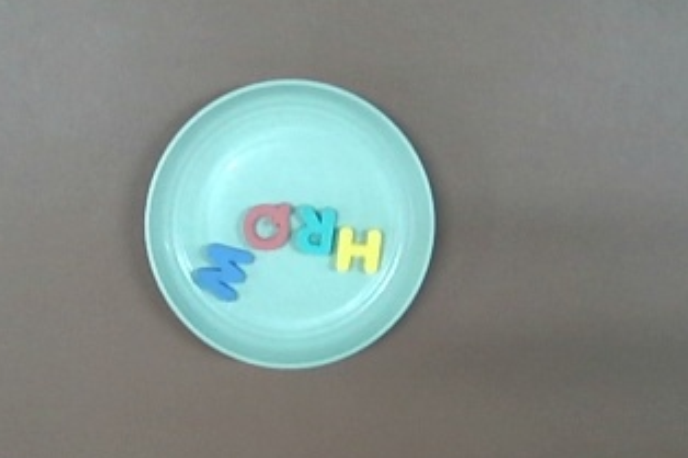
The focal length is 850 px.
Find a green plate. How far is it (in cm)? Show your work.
Pixel: (279, 285)
Edges: (145, 223), (432, 223)
Size in pixels = 432 - 145 = 287 px
Physical size ≈ 19.9 cm
Depth = focal length * physical size / size in pixels = 850 * 19.9 / 287 = 58.9 cm
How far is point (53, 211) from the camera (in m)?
0.607
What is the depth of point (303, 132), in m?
0.597
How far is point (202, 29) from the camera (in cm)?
58.7
